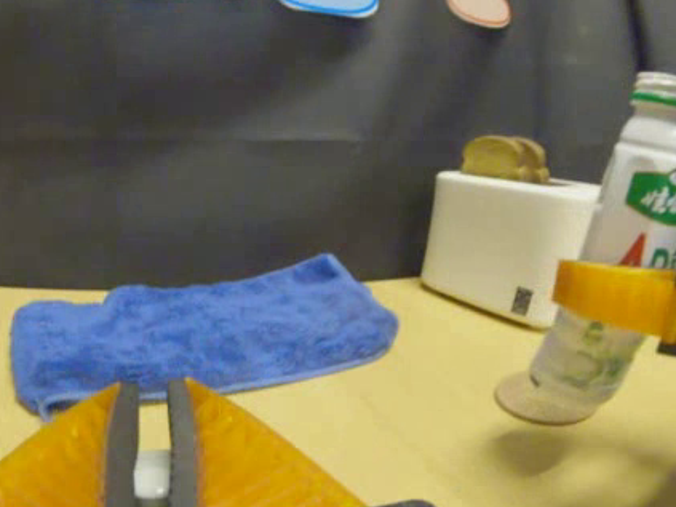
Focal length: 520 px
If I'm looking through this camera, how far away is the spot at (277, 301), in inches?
20.8 inches
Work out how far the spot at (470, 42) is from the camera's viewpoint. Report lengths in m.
0.704 meters
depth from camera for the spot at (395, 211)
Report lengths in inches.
28.2 inches
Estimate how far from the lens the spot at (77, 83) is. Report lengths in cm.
47.4 centimeters
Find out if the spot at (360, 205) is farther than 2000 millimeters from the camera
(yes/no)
no
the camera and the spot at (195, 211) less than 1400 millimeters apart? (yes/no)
yes
